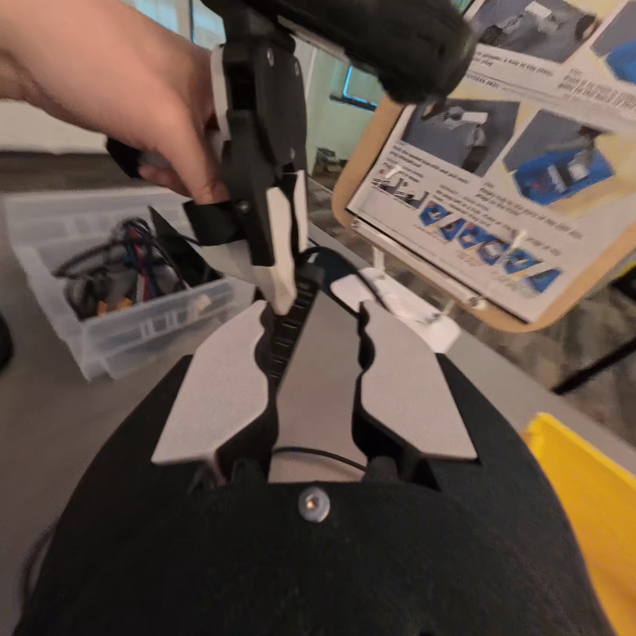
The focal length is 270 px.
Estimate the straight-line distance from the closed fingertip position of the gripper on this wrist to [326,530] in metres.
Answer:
0.108

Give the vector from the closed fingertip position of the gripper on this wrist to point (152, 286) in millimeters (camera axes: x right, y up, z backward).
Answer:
(-212, 34, -198)

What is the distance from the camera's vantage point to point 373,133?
0.383 meters

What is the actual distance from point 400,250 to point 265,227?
263 millimetres

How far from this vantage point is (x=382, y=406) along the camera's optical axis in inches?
2.93

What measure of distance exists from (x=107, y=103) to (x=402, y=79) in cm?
12.3

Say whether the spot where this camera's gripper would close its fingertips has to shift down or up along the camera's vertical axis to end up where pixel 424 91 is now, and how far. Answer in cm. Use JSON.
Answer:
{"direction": "up", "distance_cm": 8.8}

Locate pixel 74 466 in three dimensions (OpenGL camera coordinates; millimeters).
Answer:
(-204, -124, -223)

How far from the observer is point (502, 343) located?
1.833 m

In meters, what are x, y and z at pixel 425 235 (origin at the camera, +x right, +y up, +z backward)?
(0.143, 0.110, -0.355)

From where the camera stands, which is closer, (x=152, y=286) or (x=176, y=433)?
(x=176, y=433)

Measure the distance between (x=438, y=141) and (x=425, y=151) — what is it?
0.66 inches

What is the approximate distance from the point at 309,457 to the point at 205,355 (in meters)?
0.231

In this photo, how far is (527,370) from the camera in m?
1.684

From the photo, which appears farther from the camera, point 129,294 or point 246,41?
point 129,294

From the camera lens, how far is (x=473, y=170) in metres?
0.324

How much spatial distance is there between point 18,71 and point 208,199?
82 millimetres

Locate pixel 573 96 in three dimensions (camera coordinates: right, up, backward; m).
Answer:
(0.263, 0.229, -0.275)

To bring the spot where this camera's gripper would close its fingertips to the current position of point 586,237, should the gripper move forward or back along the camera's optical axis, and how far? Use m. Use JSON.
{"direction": "forward", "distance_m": 0.133}

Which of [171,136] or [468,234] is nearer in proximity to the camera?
[171,136]

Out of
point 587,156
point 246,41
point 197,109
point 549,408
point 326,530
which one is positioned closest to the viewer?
point 326,530

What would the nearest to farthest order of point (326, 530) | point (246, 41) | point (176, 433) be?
point (326, 530), point (176, 433), point (246, 41)

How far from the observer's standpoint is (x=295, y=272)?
190mm

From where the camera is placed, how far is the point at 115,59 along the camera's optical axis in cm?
10.6

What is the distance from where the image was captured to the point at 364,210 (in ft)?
1.288

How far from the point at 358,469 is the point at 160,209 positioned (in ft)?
1.430

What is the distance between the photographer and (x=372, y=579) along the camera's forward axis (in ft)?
0.136
